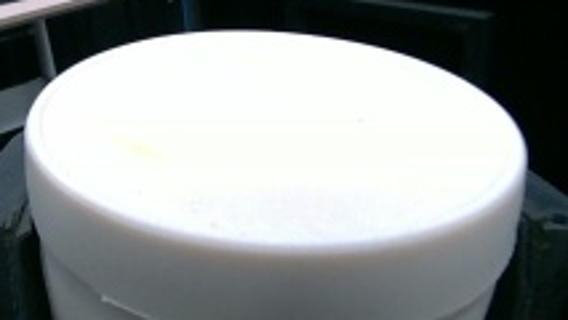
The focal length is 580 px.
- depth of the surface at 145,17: 231.4 cm.
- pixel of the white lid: 278,174
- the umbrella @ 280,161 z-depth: Not in this picture.
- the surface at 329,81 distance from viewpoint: 8.6 cm.
